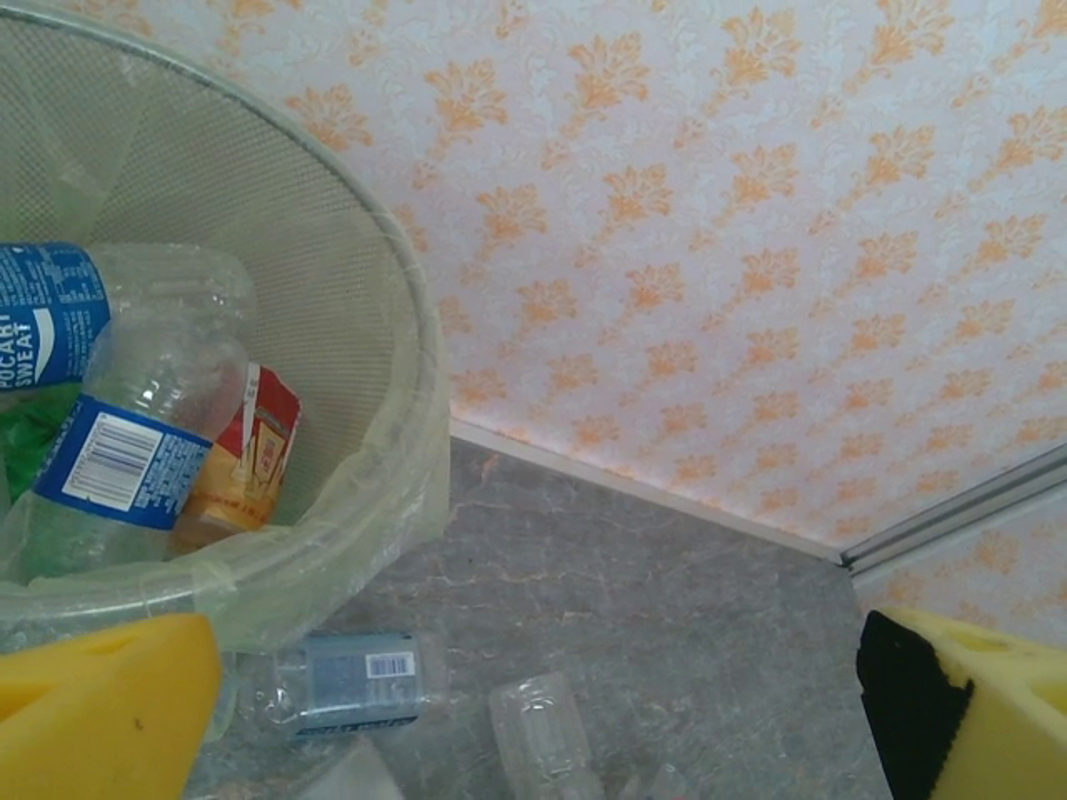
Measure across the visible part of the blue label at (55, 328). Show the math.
Physical size ~ 6.2 cm
Opposite edges: (55, 244), (55, 384)
Size in pixels = 384 - 244 = 140 px
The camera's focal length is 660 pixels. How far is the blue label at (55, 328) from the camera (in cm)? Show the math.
Depth = focal length * physical size / size in pixels = 660 * 6.2 / 140 = 29.2 cm
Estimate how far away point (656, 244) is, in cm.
52.7
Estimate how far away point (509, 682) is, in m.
0.526
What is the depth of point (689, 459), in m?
0.756
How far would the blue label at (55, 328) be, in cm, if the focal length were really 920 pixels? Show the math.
Depth = focal length * physical size / size in pixels = 920 * 6.2 / 140 = 40.7 cm
